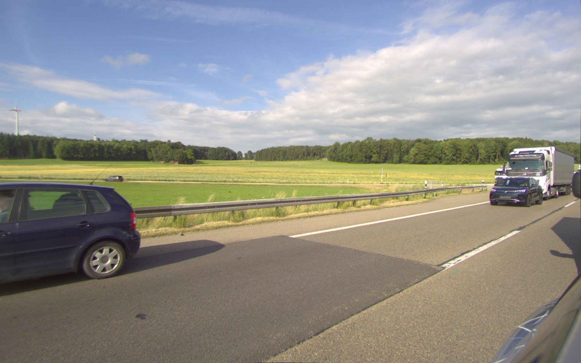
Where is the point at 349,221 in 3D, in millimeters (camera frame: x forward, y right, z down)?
(10703, 2228, 1497)

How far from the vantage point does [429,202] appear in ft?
61.7

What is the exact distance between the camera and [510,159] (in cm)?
2316

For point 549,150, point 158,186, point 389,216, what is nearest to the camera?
point 389,216

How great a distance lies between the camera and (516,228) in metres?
9.10

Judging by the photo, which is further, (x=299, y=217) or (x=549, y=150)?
(x=549, y=150)

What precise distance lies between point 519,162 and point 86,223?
2868 cm

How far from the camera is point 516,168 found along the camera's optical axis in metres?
22.6

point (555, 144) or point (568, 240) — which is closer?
point (568, 240)

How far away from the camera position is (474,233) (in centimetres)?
824

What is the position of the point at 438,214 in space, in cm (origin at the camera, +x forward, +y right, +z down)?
(1292, 651, 149)

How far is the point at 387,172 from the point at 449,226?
5264 centimetres

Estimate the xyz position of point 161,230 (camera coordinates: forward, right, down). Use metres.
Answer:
(8.29, -3.45, 1.39)

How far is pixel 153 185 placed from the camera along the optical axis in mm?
65373

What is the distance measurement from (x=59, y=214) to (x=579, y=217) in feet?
54.3

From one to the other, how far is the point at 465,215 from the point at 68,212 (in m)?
13.4

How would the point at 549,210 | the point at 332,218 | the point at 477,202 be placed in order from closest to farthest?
the point at 332,218 → the point at 549,210 → the point at 477,202

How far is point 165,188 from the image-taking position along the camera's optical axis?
184ft

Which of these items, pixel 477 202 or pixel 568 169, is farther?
pixel 568 169

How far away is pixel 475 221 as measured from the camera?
1064 cm

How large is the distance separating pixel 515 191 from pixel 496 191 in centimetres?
92

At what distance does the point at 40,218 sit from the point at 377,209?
13078 mm

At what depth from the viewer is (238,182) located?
68530 mm
